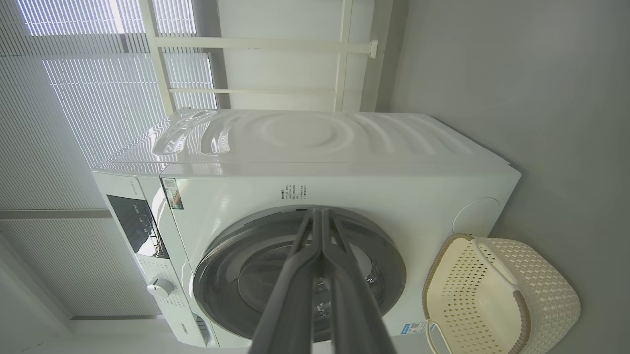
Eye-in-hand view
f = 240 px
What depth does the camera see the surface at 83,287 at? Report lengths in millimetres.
2055
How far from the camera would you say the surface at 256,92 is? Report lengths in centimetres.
128.5
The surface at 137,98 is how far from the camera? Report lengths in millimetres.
1350
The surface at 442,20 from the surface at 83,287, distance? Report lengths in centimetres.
307.5
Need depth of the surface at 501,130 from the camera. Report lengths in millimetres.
547
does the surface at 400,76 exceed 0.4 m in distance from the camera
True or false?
True
